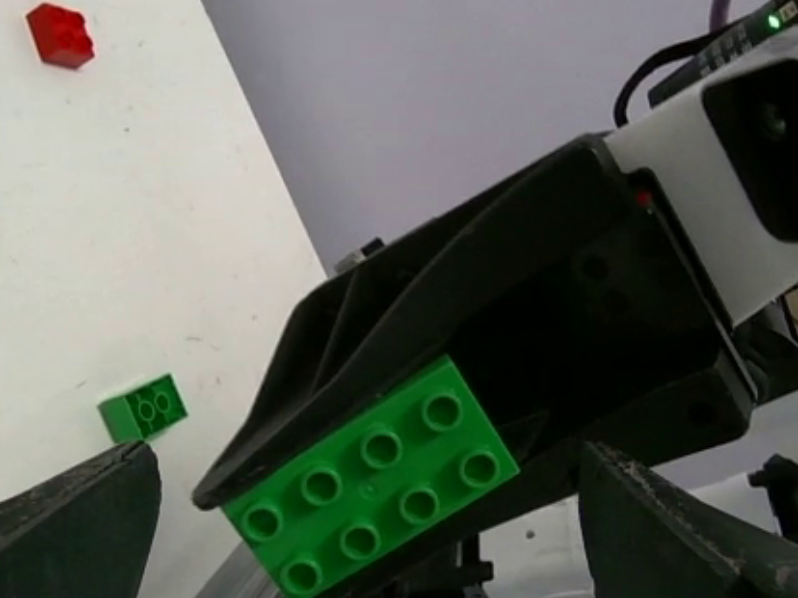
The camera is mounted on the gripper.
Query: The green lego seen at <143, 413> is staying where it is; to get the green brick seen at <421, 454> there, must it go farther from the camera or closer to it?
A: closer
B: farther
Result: B
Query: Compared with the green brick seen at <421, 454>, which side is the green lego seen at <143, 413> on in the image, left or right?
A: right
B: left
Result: B
